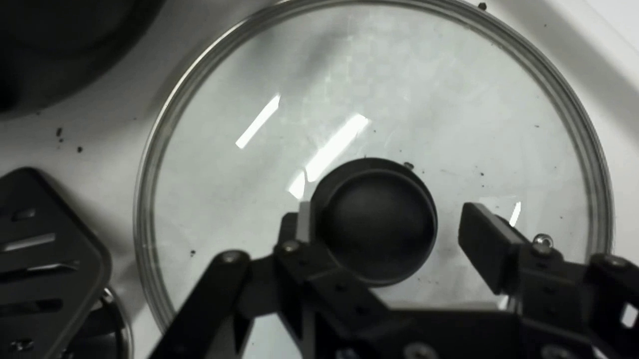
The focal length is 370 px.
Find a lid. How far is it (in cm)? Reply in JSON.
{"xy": [338, 81], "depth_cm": 20.9}
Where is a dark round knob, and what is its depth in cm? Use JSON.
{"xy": [371, 196], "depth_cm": 17.1}
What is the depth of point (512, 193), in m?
0.201
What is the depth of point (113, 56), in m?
0.200
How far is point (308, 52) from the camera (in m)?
0.210
